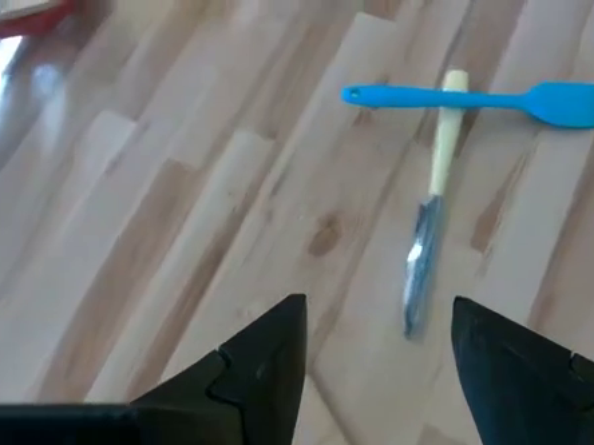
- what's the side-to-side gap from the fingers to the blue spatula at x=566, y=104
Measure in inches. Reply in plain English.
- Measured sideways from the fingers, the position of the blue spatula at x=566, y=104 is 6.7 inches to the right.
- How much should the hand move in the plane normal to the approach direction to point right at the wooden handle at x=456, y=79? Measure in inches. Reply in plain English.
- To line the gripper up with the wooden handle at x=456, y=79 in its own frame, it should move 3.4 inches to the right and 2.4 inches up.
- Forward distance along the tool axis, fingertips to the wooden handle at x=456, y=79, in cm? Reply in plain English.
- The wooden handle at x=456, y=79 lies ahead of the gripper tips, along the gripper axis, by 27.6 centimeters.
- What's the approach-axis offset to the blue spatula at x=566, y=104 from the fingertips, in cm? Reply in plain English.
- The forward distance from the fingertips along the approach axis to the blue spatula at x=566, y=104 is 25.8 centimeters.
